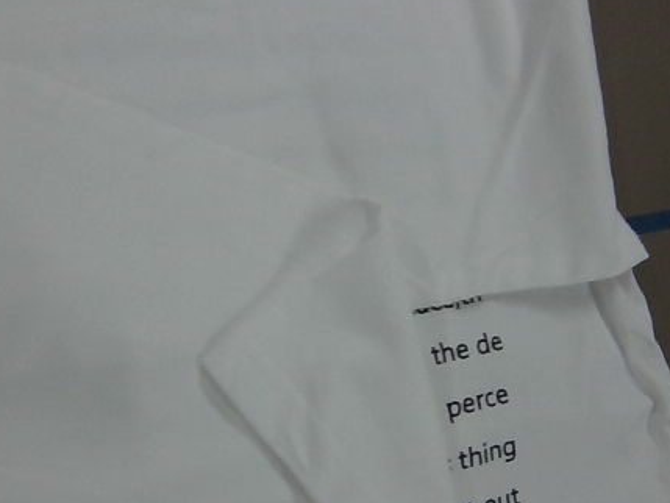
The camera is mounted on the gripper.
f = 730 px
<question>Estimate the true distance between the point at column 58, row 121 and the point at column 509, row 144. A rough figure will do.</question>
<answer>Around 20 centimetres, point to point.</answer>
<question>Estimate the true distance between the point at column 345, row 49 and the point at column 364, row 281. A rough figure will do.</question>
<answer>Around 10 centimetres, point to point.</answer>
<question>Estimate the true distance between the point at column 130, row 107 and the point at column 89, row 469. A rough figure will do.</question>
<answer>Around 13 centimetres, point to point.</answer>
